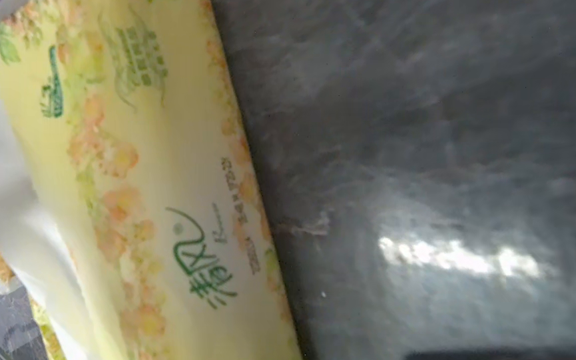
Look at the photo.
Input: Depth-wise, the spot at pixel [7, 28] or the spot at pixel [270, 265]: which comes first?
Output: spot at pixel [7, 28]
Input: If you stretched a string from the spot at pixel [23, 108] straight to the spot at pixel [7, 28], how long would it be? Give it in meters.
Output: 0.017
Input: Range to the spot at pixel [23, 108]? Give it in meters.
Output: 0.088
Input: The spot at pixel [251, 57] — depth? Give it in meters.
Output: 0.102
Input: I want to know how far the spot at pixel [352, 222] is from the camera. Give it in meters.
Output: 0.100
Input: Distance of the spot at pixel [533, 270] from the lens? Give it in meters.
Output: 0.084
Input: At what distance from the camera does the spot at pixel [427, 332] appear? Give it in meters.
Output: 0.099
Input: Find the real distance, not the image one, between the spot at pixel [427, 332] and the spot at pixel [251, 57]. Give it in meters.
Output: 0.063
